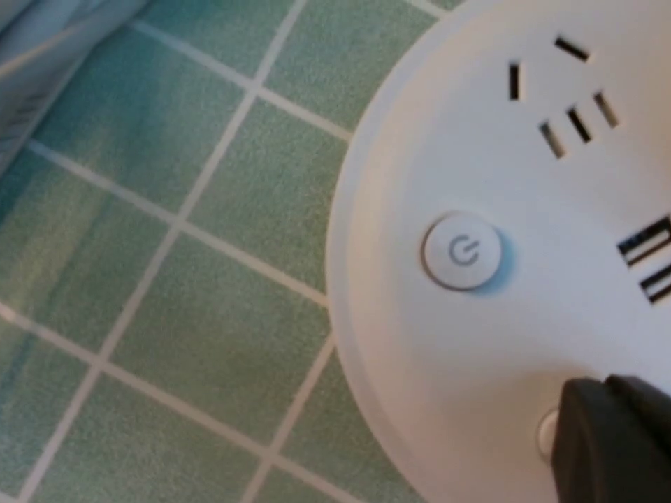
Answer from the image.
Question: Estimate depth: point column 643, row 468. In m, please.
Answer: about 0.085 m

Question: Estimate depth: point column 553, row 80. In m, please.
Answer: about 0.126 m

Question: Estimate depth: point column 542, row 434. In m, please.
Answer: about 0.122 m

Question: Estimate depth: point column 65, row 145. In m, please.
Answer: about 0.162 m

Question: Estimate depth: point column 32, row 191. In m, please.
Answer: about 0.161 m

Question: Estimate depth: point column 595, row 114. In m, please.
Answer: about 0.126 m

